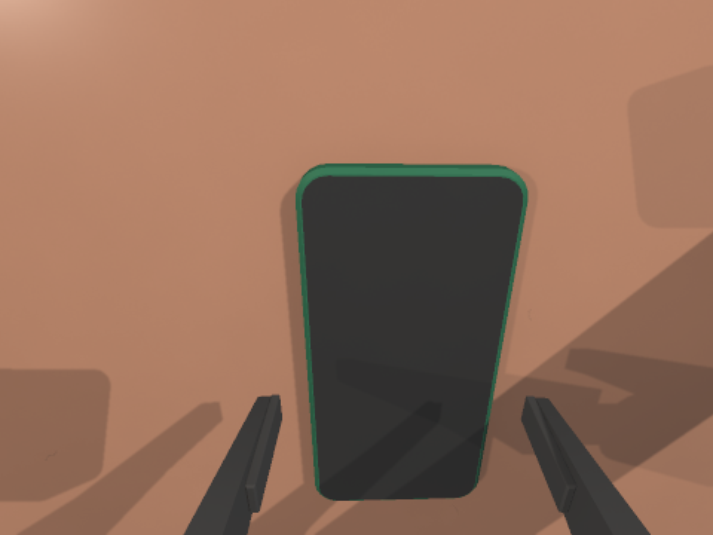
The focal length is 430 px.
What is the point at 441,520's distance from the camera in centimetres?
20.0

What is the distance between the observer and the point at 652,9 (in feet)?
0.36

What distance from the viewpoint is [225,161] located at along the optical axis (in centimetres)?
12.7

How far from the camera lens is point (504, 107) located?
12.0cm

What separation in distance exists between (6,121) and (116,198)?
1.28 inches

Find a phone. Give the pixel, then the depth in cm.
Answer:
(404,321), 14.2 cm

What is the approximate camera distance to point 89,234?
0.14 metres

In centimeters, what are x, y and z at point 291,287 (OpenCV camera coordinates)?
(-2.1, 0.7, 14.6)

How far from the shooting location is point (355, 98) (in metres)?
0.12

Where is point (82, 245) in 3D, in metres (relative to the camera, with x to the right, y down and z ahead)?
(-0.085, -0.007, 0.140)

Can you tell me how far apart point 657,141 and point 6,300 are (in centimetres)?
21.1

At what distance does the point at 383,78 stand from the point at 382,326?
75 mm

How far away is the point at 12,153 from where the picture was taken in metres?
0.13

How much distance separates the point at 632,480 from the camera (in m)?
0.19
